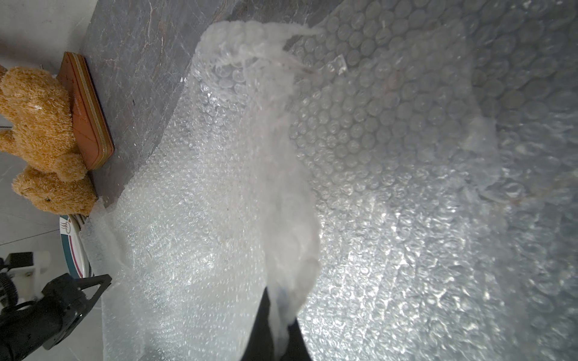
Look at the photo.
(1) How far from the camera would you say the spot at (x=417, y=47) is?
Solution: About 0.13 m
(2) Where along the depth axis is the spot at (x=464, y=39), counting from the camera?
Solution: About 0.12 m
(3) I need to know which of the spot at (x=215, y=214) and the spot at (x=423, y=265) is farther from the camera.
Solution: The spot at (x=215, y=214)
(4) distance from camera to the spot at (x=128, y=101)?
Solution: About 0.33 m
